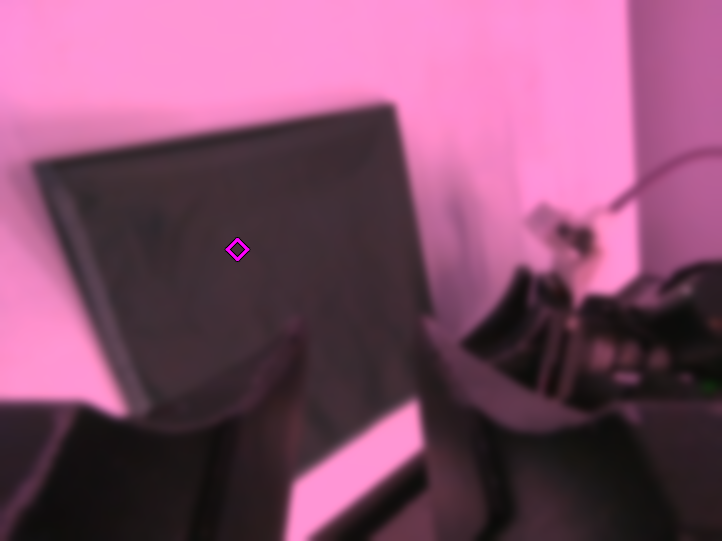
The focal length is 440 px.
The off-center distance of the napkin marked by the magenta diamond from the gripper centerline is 7.9 centimetres left.
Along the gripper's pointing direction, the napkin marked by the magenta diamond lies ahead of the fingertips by 11.0 centimetres.
